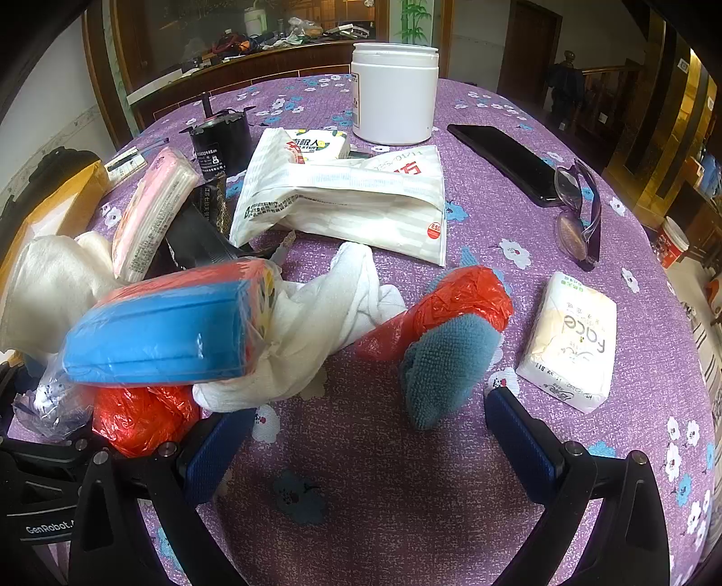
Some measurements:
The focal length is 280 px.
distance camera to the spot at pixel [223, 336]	6.1cm.
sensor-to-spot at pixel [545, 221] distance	17.7cm.
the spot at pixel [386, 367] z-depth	11.7cm.
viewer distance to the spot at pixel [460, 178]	20.1cm.
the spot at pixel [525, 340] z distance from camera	12.2cm.
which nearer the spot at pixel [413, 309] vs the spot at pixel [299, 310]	The spot at pixel [299, 310].
